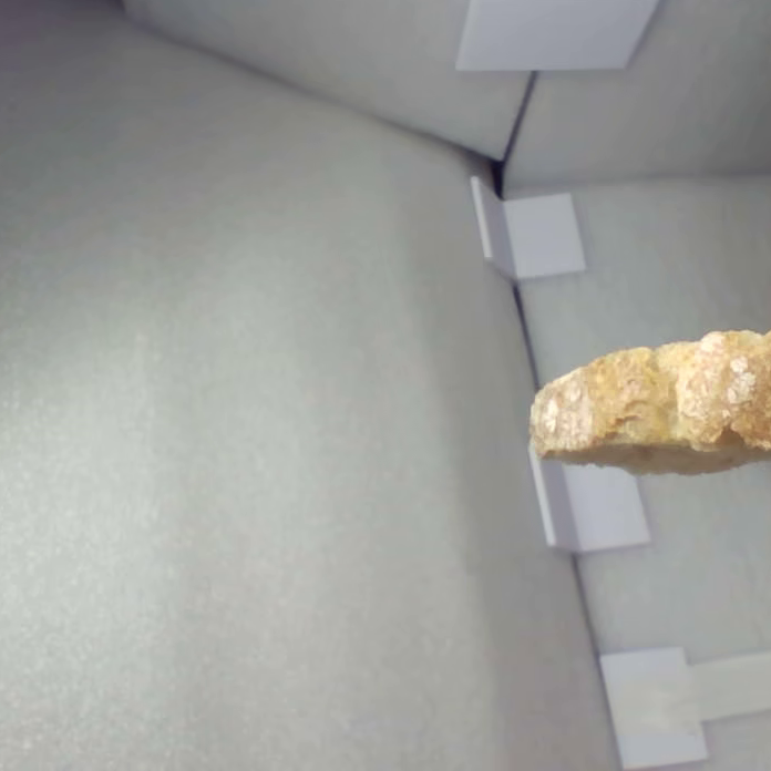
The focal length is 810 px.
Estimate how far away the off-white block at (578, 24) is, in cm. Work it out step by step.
Actual span ≈ 13.5 cm
Edge pixels: (465, 24), (646, 24)
Span in pixels = 646 - 465 = 181 px
Depth = focal length * actual span / span in pixels = 810 * 13.5 / 181 = 60.4 cm
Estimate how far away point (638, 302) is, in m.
0.75
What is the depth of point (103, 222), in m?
0.53
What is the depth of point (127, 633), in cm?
44.9
